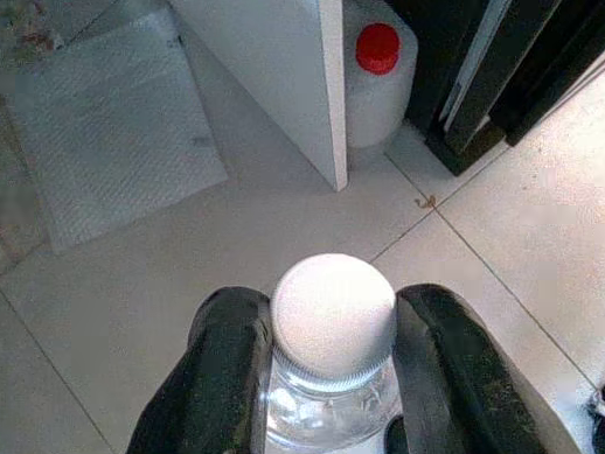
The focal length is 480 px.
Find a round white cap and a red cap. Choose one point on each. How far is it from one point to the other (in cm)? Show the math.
Round white cap: at (334, 309), depth ≈ 9.5 cm
Red cap: at (379, 53), depth ≈ 44.5 cm
Offset in the image plane ≈ 22.8 cm
Depth offset = 44.5 - 9.5 = 35.0 cm
Total distance = √(offset in the image plane² + depth offset²) = √(22.8² + 35.0²) = 41.8 cm
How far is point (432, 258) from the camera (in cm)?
66.8
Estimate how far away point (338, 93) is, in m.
0.41
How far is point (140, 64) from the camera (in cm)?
73.8
